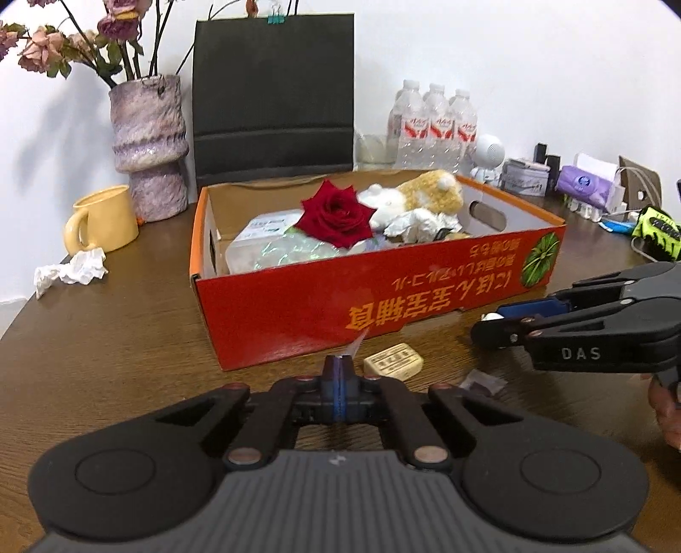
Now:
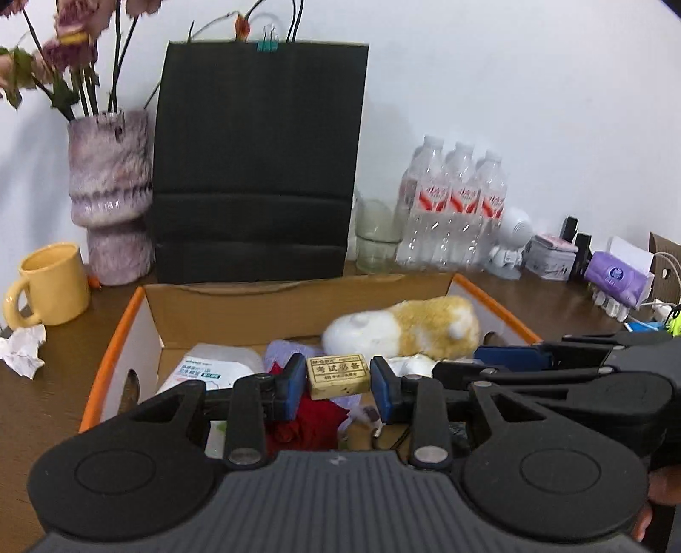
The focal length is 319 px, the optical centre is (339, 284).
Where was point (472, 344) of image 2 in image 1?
[458, 199]
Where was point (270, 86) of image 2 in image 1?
[282, 48]
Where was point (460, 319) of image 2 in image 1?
[445, 177]
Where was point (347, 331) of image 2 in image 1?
[367, 197]
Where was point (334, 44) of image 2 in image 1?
[327, 15]
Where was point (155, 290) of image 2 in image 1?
[216, 189]
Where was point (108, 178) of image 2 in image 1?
[154, 127]
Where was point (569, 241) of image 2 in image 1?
[541, 163]
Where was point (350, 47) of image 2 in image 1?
[339, 16]
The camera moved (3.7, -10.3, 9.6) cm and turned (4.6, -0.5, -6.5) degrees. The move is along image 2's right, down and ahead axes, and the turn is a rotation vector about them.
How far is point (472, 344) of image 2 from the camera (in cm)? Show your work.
Same point in image 1: (458, 199)
Lens distortion: too large to triangulate
Estimated depth ~ 24.0 cm
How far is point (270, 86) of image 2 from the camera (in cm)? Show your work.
Same point in image 1: (282, 48)
Lens distortion: too large to triangulate
Estimated depth ~ 31.4 cm
